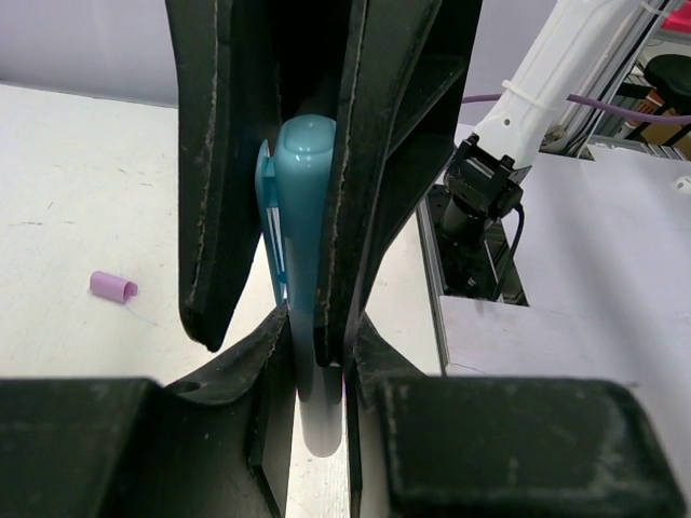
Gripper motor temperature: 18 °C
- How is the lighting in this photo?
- Bright and fairly even
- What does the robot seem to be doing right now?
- Gripping a pen or marker
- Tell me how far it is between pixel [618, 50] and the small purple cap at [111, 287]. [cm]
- 75.2 cm
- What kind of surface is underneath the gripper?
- It is a white tabletop with a few small marks on it.
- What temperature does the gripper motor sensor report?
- 18 °C
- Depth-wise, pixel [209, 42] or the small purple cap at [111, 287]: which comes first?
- Pixel [209, 42]
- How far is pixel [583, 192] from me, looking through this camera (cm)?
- 71.2 cm
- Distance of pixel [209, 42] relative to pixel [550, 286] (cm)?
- 57.6 cm
